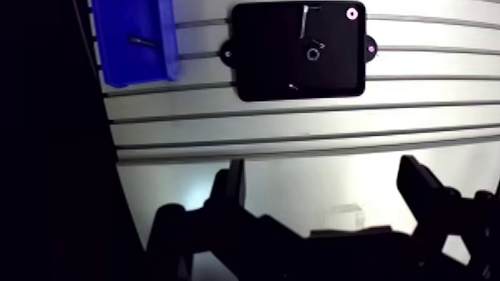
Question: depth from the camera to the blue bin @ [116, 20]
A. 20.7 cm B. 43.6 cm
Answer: B. 43.6 cm

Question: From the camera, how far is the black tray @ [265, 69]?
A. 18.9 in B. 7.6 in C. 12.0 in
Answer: A. 18.9 in

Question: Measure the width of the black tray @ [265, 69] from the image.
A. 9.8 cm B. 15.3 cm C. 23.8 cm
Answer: B. 15.3 cm

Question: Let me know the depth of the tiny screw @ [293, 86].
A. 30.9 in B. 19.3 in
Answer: B. 19.3 in

